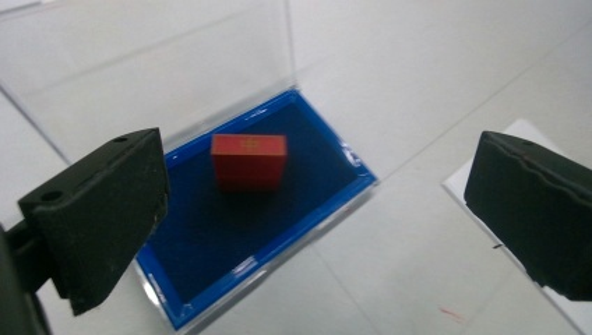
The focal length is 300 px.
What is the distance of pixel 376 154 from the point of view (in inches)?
8.33

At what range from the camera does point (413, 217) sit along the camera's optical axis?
0.637ft

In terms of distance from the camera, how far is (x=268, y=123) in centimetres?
19.4

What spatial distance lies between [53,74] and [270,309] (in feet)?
0.682

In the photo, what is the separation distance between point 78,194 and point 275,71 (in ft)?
0.640

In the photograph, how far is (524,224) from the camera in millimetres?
70

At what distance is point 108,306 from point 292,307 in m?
0.092

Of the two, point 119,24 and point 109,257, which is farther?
point 119,24

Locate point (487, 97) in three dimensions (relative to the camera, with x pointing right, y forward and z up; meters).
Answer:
(0.162, 0.253, 0.060)

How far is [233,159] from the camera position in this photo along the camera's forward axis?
13.9 centimetres

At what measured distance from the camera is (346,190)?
0.179 metres

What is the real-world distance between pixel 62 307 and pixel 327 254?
5.33 inches

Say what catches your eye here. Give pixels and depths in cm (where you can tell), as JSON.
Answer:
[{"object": "blue-lined case", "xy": [259, 231], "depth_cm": 16.2}, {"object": "red block", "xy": [249, 162], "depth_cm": 14.2}, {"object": "clear hinged lid", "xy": [150, 77]}]

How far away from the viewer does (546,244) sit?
6.5 cm

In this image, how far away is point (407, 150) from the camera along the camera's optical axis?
0.217 meters

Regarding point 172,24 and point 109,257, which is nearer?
point 109,257

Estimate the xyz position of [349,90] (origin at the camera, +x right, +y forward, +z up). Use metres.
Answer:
(0.042, 0.235, 0.060)

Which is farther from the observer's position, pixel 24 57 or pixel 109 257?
pixel 24 57
